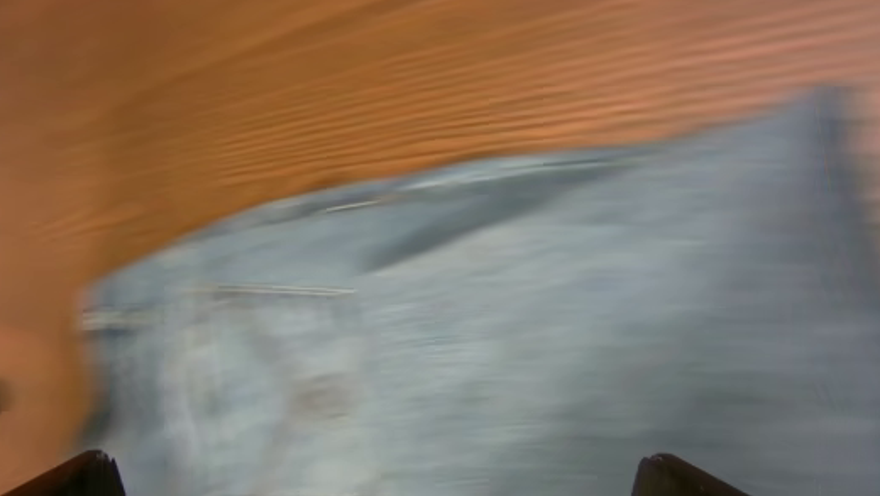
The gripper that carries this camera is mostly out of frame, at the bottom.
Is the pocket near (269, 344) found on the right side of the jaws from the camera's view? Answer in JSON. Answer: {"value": false}
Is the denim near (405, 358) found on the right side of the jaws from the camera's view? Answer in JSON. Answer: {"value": true}
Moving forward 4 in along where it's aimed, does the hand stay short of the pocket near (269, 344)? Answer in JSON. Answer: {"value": true}
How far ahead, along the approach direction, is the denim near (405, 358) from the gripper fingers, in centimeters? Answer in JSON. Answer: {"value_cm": 16.5}
